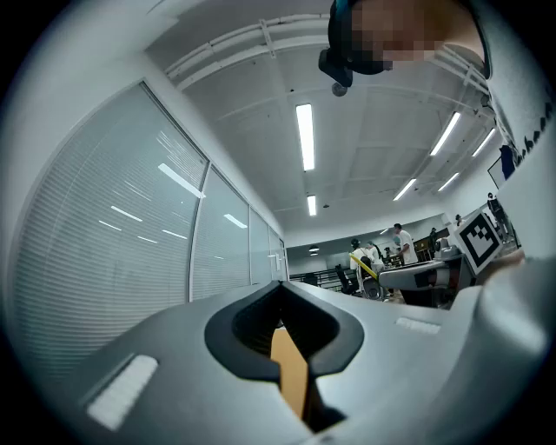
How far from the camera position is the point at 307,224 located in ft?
15.62

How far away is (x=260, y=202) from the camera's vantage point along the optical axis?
116.19 inches

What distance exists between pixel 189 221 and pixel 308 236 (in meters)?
4.15

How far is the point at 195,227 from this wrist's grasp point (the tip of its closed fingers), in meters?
1.17

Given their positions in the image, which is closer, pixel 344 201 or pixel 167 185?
pixel 167 185

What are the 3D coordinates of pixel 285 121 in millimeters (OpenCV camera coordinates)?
(121, -1843, 2095)

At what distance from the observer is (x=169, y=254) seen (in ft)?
2.43

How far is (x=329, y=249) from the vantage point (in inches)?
202.80

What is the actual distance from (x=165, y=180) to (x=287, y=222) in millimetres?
4310

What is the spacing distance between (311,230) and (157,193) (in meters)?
4.50

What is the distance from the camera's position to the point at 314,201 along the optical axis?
326.5 cm

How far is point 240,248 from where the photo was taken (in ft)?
5.63

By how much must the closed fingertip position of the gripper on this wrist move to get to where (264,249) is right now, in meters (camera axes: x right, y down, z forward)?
(-0.297, 0.546, 2.488)

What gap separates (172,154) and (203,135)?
615 mm

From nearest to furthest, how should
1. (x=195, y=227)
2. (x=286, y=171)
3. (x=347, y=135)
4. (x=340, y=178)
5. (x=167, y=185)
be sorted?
(x=167, y=185)
(x=195, y=227)
(x=347, y=135)
(x=286, y=171)
(x=340, y=178)

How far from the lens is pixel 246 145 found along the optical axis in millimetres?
2435

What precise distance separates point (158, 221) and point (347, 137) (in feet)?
11.39

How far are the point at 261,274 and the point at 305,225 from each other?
2992mm

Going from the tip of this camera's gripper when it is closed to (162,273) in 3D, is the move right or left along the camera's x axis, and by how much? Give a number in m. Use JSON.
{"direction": "left", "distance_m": 0.759}

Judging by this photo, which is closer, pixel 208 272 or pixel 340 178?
pixel 208 272

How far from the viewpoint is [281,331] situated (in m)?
0.70

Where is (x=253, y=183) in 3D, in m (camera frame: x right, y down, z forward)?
(-0.544, -0.776, 2.698)

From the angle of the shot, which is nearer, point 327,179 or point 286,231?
point 327,179

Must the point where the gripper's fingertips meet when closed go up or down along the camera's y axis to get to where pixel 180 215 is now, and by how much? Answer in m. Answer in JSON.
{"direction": "up", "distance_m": 0.094}

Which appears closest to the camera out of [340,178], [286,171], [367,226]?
[286,171]

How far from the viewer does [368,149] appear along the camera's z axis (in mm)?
2735

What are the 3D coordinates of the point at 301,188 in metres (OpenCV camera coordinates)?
(0.674, -0.979, 3.887)
